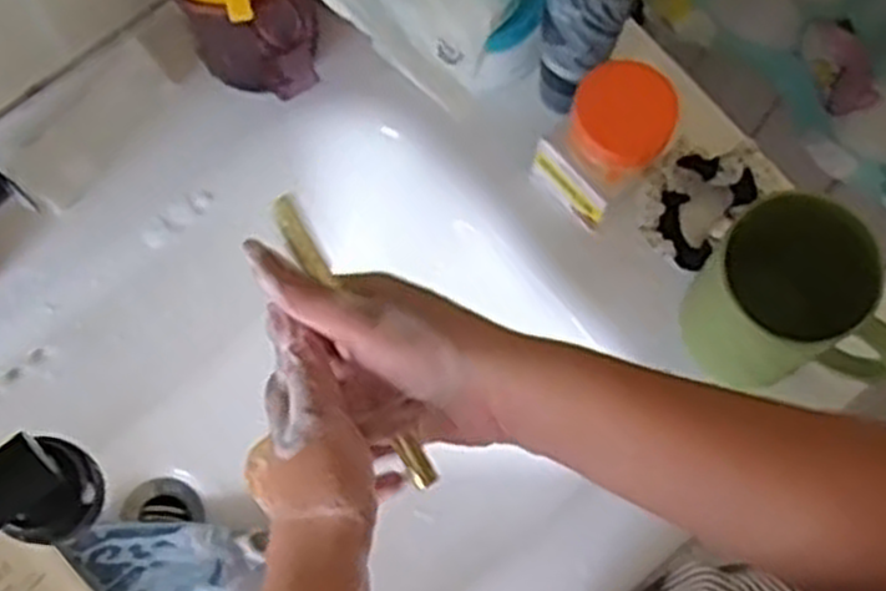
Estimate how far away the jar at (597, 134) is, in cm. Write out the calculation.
Opposite edges: (664, 74), (553, 195)
Physical span ≈ 9.7 cm
Span in the image = √((664 - 553)² + (195 - 74)²) = 164 px
Focal length ≈ 990 px
Depth = focal length · physical span / span in the image = 990 · 9.7 / 164 = 58.6 cm
